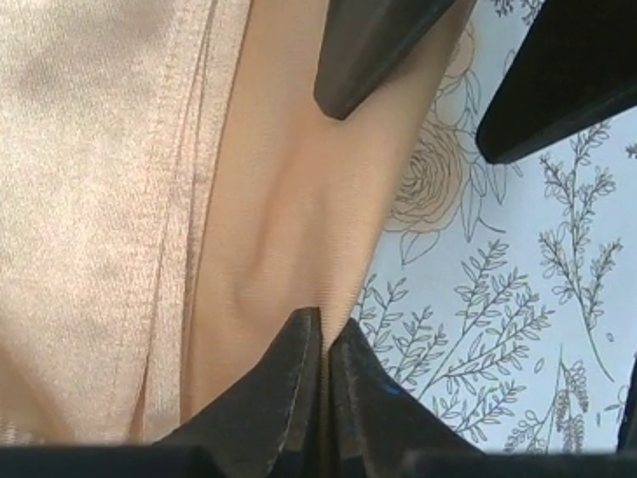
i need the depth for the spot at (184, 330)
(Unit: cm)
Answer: 17.1 centimetres
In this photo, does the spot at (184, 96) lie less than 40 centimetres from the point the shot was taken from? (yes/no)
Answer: yes
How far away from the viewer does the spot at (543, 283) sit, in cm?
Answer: 23.3 centimetres
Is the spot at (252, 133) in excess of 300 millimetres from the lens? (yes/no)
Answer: no
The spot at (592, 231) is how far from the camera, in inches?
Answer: 9.5 inches
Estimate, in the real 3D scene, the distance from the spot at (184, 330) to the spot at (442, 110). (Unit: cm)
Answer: 10.5 centimetres
